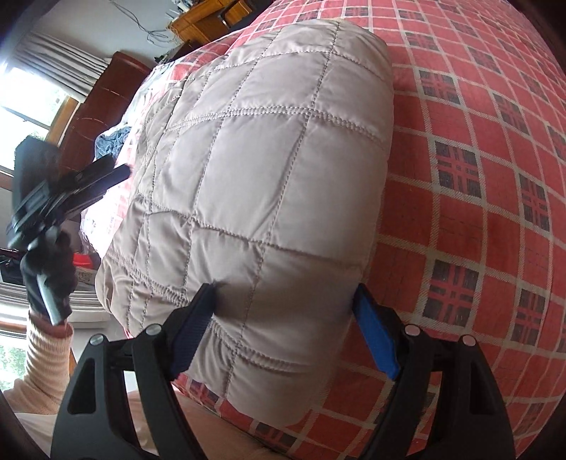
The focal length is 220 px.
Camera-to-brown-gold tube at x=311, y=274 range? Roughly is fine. not visible
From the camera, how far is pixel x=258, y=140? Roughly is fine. 16cm
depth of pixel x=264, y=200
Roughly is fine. 15cm
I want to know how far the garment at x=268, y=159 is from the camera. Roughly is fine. 15cm
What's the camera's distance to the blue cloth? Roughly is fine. 140cm
